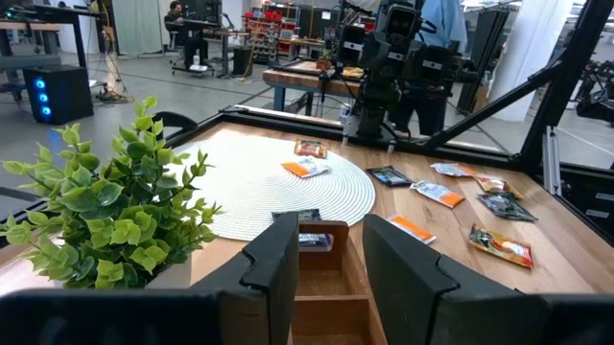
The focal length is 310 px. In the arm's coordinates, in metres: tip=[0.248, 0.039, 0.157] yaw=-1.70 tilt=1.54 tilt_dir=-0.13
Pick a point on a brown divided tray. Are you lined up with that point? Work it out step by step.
Brown divided tray: at (336, 319)
Where the gripper would land, going straight down: below the picture
Offset right in the picture ≈ 0.029 m
Offset up in the picture ≈ 0.103 m
Picture right, in the arm's axes = (cos(yaw), sin(yaw)) = (cos(-1.70), sin(-1.70)) = (-0.129, -0.992)
Picture up, in the arm's axes = (-sin(yaw), cos(yaw)) = (0.992, -0.129)
Move = offset right · picture right + offset up · picture up = 0.029 · (-0.129, -0.992) + 0.103 · (0.992, -0.129) = (0.098, -0.042) m
Target = tip + move = (0.248, 0.039) + (0.098, -0.042) = (0.346, -0.003) m
Distance to move = √(0.098² + (-0.042)²) = 0.107 m
Lined up (within 0.02 m)? 0.107 ≥ 0.02, so no
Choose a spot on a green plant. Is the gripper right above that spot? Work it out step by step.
Green plant: at (118, 214)
Where the gripper would land, going straight down: below the picture
Offset right in the picture ≈ -0.121 m
Offset up in the picture ≈ 0.069 m
Picture right, in the arm's axes = (cos(yaw), sin(yaw)) = (cos(-1.70), sin(-1.70)) = (-0.129, -0.992)
Picture up, in the arm's axes = (-sin(yaw), cos(yaw)) = (0.992, -0.129)
Move = offset right · picture right + offset up · picture up = -0.121 · (-0.129, -0.992) + 0.069 · (0.992, -0.129) = (0.084, 0.111) m
Target = tip + move = (0.248, 0.039) + (0.084, 0.111) = (0.332, 0.150) m
Distance to move = √(0.084² + 0.111²) = 0.139 m
Lined up (within 0.02 m)? 0.139 ≥ 0.02, so no
